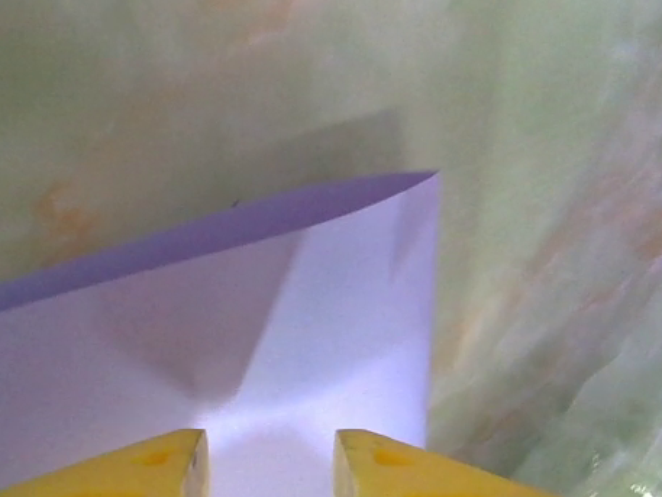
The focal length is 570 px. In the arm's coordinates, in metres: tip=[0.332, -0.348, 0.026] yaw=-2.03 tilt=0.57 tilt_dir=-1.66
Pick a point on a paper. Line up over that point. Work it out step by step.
Paper: at (265, 323)
Where the gripper would land: (245, 395)
Gap right in the image ≈ 0.003 m
Gap up in the image ≈ 0.014 m
Image right, in the arm's axes = (cos(yaw), sin(yaw)) = (cos(-2.03), sin(-2.03)) = (-0.443, -0.896)
Image up, in the arm's axes = (-sin(yaw), cos(yaw)) = (0.896, -0.443)
Move = gap right × image right + gap up × image up = 0.003 × (-0.443, -0.896) + 0.014 × (0.896, -0.443) = (0.011, -0.009) m
Target = tip + move = (0.332, -0.348) + (0.011, -0.009) = (0.343, -0.357) m
Distance to move = √(0.011² + (-0.009)²) = 0.014 m
Lined up before the move (within 0.02 m)? 0.014 < 0.02, so yes
